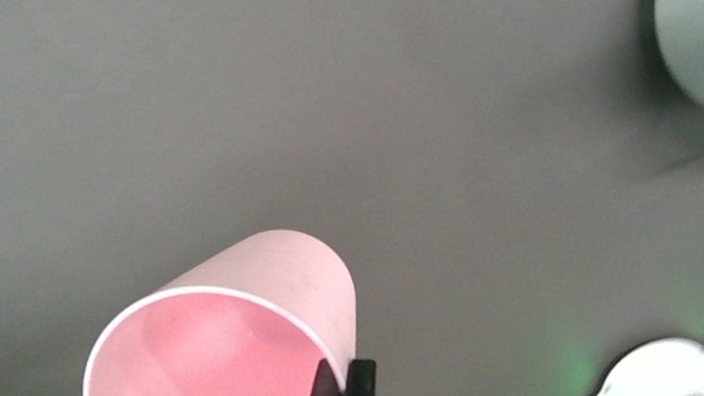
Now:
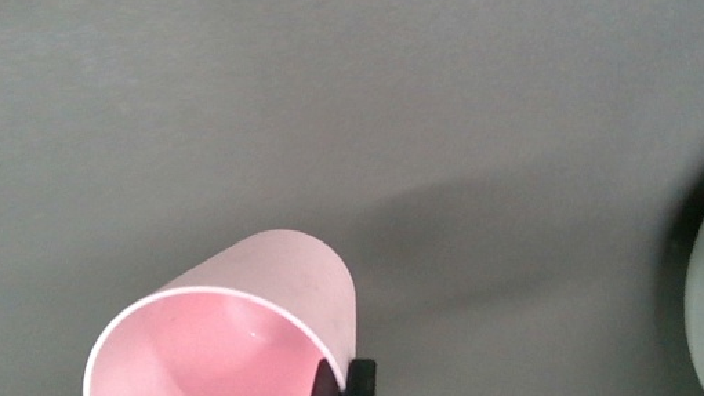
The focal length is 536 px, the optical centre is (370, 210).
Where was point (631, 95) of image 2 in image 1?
out of view
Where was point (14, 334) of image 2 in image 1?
[249, 92]
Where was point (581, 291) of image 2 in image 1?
[592, 14]
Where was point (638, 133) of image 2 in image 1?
out of view
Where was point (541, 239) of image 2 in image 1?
out of view
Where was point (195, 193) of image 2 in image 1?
out of view
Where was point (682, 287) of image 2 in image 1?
[654, 4]
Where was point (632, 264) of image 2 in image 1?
out of view
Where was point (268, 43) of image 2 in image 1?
out of view
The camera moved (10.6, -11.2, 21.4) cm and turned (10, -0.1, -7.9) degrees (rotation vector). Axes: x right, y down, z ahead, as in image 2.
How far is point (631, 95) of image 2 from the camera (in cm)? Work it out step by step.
Same point in image 1: out of view, so can't triangulate
Estimated depth ≈ 27.8 cm
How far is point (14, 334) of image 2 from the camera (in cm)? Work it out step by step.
Same point in image 1: (249, 92)
Lens distortion: small
Corrected for the turn = (249, 92) rotated by (-10, 0.1, 7.9) degrees = (264, 172)
Shift in x = 264 - 14 = 250 px
Pixels from centre = 264 - 370 = -106 px
Depth = (focal length · move right - pixels from centre · move ahead) / shift = (536 · 10.6 - (-106) · 21.4) / 250 = (5681.6 - (-2268.4)) / 250 = 7950 / 250 = 31.8 cm
